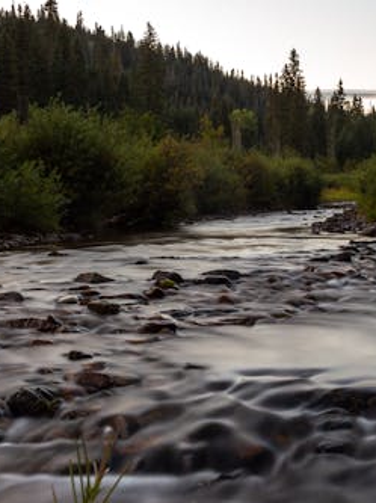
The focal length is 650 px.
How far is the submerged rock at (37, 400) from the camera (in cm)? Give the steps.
Opposite edges: (6, 402), (62, 402)
Actual size ≈ 28.1 cm
Size in pixels = 62 - 6 = 56 px
Depth = focal length × actual size / size in pixels = 650 × 28.1 / 56 = 326.2 cm
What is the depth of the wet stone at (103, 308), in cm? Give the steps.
Opposite edges: (86, 308), (120, 308)
Actual size ≈ 30.9 cm
Size in pixels = 120 - 86 = 34 px
Depth = focal length × actual size / size in pixels = 650 × 30.9 / 34 = 590.7 cm
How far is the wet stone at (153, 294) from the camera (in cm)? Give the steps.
Opposite edges: (144, 294), (166, 292)
Actual size ≈ 23.6 cm
Size in pixels = √((166 - 144)² + (294 - 292)²) = 22 px
Depth = focal length × actual size / size in pixels = 650 × 23.6 / 22 = 697.3 cm
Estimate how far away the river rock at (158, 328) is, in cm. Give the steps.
Opposite edges: (139, 328), (178, 327)
Actual size ≈ 30.7 cm
Size in pixels = √((178 - 139)² + (328 - 327)²) = 39 px
Depth = focal length × actual size / size in pixels = 650 × 30.7 / 39 = 511.7 cm
